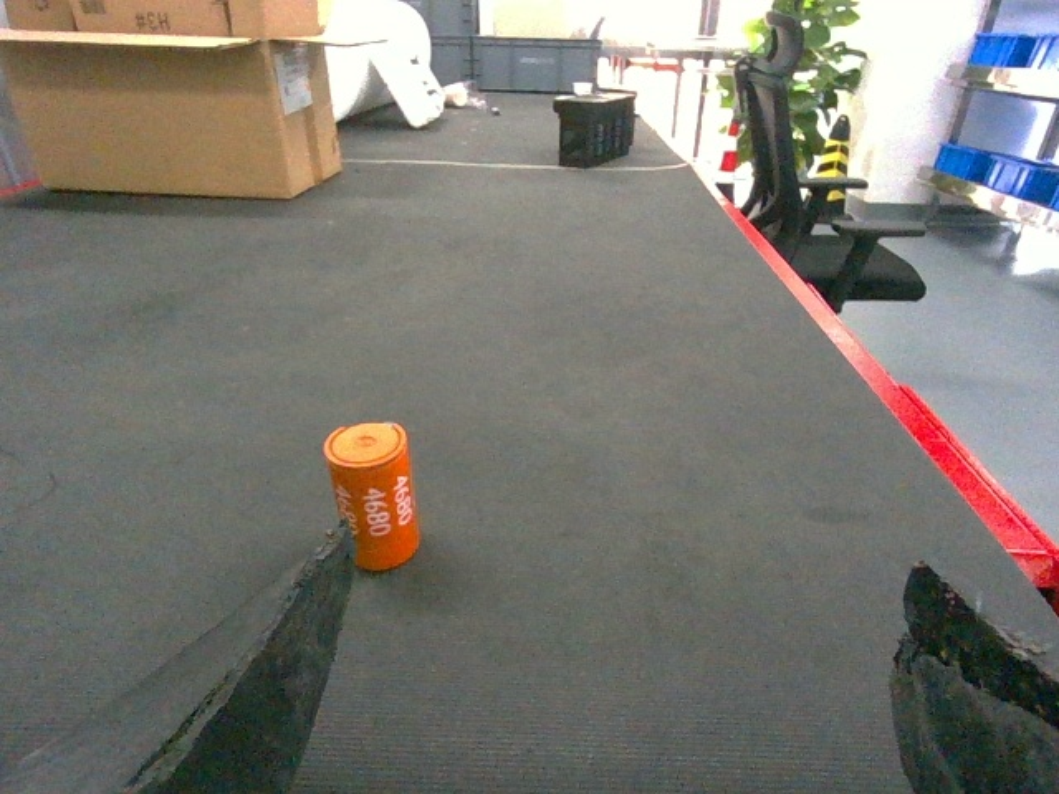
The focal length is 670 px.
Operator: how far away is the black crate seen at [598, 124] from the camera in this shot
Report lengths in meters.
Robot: 1.404 meters.
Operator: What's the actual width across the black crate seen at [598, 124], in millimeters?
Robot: 139 millimeters.
